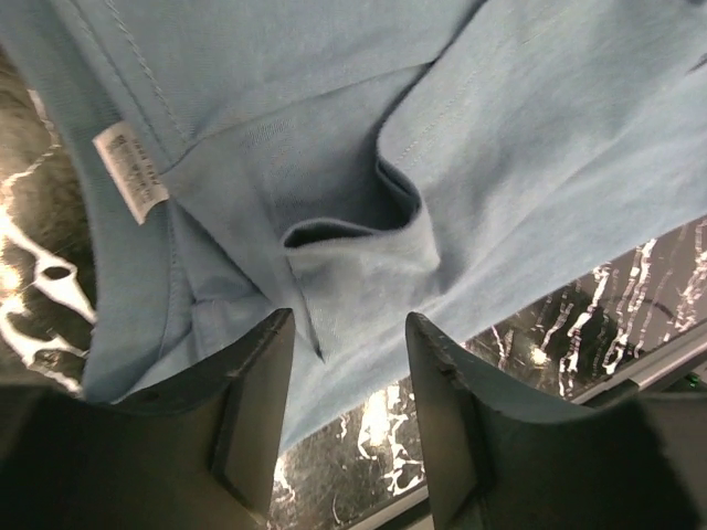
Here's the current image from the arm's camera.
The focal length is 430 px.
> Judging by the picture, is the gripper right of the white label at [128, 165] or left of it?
right
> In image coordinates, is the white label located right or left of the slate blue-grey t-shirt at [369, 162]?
left
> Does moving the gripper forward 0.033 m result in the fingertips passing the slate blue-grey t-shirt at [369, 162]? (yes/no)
No
